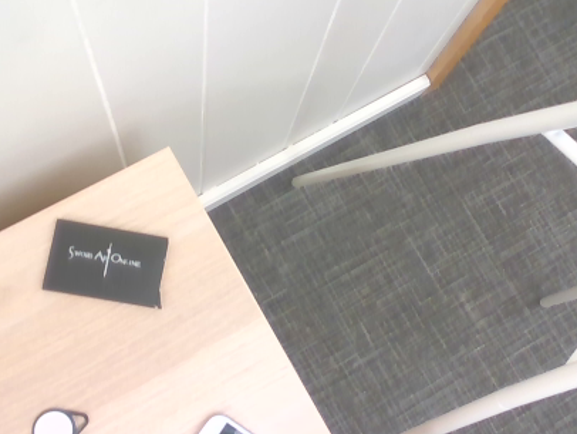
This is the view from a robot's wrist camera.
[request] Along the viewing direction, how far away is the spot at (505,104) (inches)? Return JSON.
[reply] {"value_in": 62.0}
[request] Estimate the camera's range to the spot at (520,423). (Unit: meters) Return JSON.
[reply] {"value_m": 1.450}
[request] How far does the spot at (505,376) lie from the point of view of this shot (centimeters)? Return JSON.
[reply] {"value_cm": 147.2}
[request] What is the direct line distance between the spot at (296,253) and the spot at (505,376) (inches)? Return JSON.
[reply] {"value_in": 16.3}
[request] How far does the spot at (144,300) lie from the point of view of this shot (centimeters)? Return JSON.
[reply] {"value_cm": 74.1}
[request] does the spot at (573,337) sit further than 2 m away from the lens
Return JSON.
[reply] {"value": false}
